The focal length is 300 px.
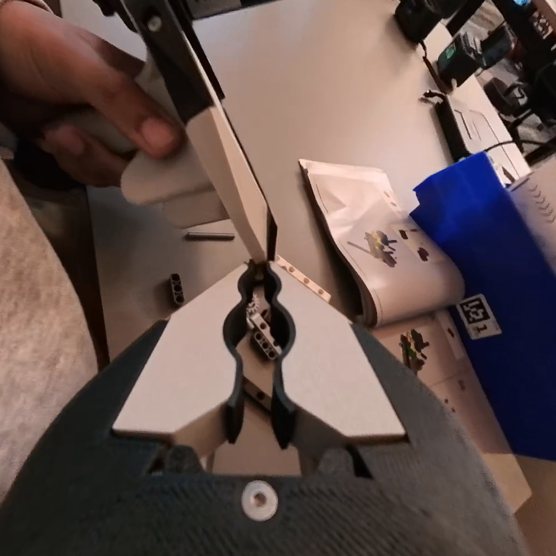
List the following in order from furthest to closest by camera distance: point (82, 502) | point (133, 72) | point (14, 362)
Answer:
point (133, 72), point (14, 362), point (82, 502)

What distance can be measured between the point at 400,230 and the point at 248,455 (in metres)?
0.266

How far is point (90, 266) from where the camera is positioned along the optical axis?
19.9 cm

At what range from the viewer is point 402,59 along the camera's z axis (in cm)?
55.9

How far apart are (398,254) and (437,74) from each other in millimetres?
493

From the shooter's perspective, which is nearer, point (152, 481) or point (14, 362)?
point (152, 481)

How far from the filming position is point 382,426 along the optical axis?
0.065m

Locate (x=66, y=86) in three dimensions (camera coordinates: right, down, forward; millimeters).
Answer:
(-98, -88, 140)

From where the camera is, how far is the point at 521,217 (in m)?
0.270

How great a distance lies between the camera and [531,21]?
152.6 centimetres

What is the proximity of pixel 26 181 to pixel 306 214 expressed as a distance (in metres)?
0.224

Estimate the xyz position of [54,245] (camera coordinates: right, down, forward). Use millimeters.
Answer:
(-148, -21, 194)

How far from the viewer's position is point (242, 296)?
0.107 m

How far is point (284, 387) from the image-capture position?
73 millimetres

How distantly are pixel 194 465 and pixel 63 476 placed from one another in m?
0.024

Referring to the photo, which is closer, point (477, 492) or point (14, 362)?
point (477, 492)

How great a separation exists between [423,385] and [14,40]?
21.2 centimetres

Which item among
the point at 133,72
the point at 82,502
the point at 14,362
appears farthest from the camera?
the point at 133,72

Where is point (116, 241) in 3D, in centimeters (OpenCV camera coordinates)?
(-11.3, -2.5, 20.9)

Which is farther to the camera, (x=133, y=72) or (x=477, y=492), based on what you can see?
(x=133, y=72)

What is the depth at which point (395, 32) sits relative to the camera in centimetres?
59.4

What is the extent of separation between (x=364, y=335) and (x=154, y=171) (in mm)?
117

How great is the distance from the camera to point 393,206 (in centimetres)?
36.5
